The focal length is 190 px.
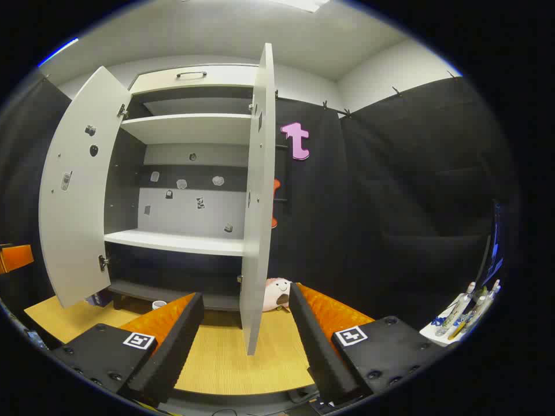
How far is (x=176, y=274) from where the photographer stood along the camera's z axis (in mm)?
673

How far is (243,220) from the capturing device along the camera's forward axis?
0.81 metres

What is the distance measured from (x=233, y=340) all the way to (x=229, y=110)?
41.38 inches

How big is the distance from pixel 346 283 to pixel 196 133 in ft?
4.28

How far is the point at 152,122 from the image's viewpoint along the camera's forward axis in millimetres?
466

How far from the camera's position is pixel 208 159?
0.78 metres

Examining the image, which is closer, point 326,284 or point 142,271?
point 142,271

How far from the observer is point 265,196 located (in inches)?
10.10

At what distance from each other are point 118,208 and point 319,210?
103.0cm

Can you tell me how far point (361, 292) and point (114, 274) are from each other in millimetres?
1320

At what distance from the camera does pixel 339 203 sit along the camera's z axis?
1.14 meters

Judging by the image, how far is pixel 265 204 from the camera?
0.838 feet

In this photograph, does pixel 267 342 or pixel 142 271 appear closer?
pixel 267 342

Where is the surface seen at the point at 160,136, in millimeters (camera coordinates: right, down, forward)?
(-468, -350, 600)

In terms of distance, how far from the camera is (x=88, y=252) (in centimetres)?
29.9

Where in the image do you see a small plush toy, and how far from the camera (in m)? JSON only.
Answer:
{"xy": [276, 293], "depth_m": 0.697}

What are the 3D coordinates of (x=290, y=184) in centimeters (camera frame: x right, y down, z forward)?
(7.8, -15.6, 105.9)

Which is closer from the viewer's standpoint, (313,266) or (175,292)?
(175,292)
